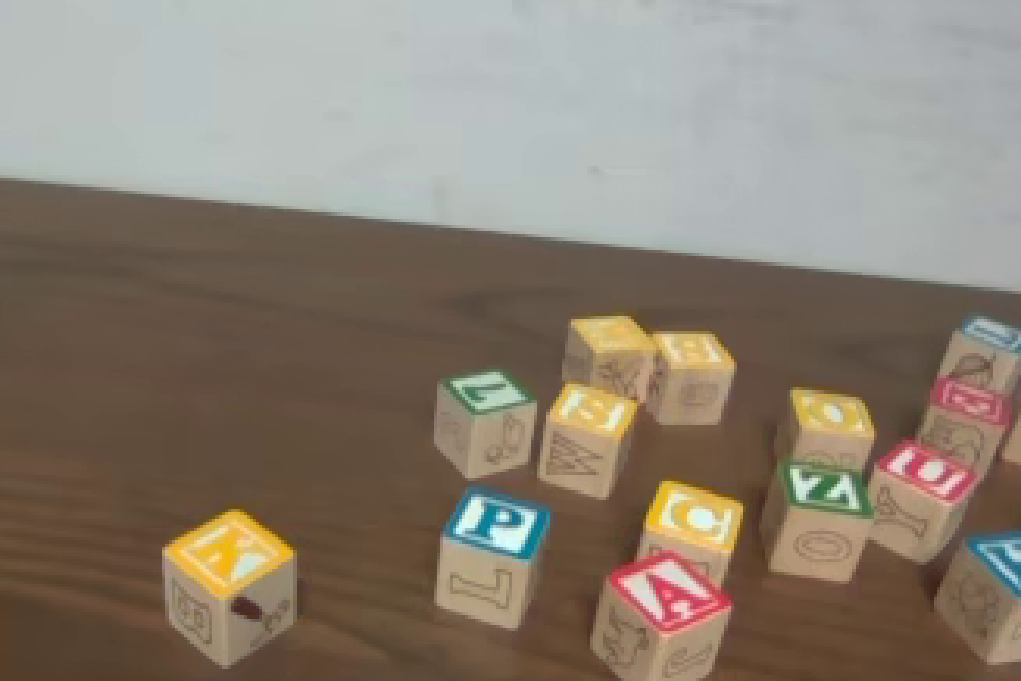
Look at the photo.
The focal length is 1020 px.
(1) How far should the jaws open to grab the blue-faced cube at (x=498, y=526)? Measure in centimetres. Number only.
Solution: 3.2
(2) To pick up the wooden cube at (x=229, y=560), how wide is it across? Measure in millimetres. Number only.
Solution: 43
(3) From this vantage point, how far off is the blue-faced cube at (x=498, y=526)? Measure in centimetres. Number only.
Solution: 33.1
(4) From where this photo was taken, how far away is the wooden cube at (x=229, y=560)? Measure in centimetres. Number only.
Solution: 30.6
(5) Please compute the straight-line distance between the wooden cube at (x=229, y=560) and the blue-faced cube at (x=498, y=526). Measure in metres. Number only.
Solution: 0.087
